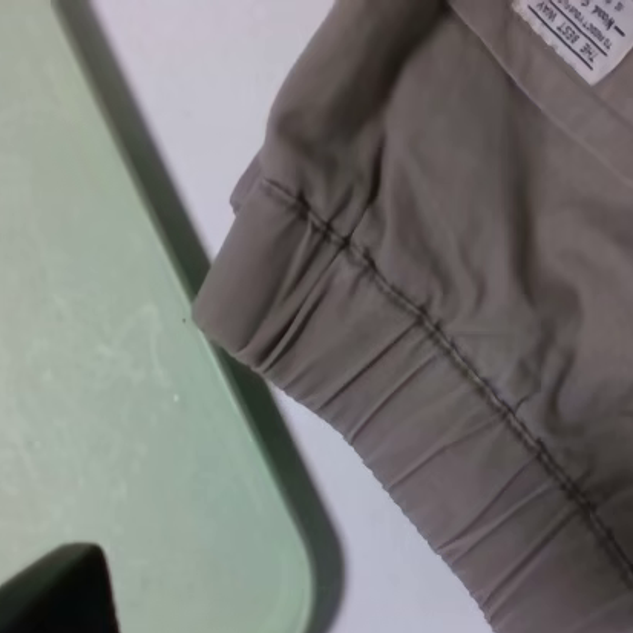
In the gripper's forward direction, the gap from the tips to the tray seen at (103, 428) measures 15.6 centimetres.
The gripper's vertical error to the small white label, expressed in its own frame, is 6.2 centimetres up.
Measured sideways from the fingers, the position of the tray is 10.9 centimetres left.
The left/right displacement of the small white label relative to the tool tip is 3.6 centimetres right.
